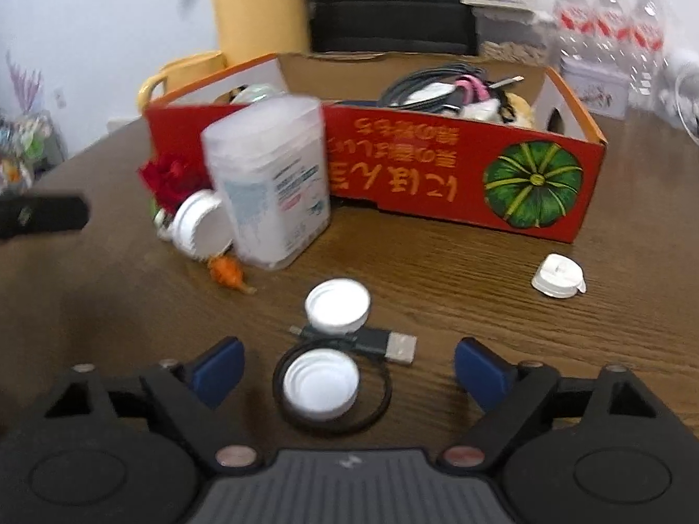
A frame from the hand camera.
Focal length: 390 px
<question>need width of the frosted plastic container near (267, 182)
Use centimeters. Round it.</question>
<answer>About 6 cm.</answer>
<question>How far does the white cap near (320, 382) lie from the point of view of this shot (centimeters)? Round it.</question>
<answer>Roughly 15 cm from the viewpoint.</answer>
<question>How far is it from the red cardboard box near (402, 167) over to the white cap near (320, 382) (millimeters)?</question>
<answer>137 mm</answer>
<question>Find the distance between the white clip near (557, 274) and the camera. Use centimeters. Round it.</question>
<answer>About 19 cm.</answer>
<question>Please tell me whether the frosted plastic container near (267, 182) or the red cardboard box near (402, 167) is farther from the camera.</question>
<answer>That's the red cardboard box.</answer>
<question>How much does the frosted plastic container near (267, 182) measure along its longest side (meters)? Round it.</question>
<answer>I'd guess 0.10 m.</answer>
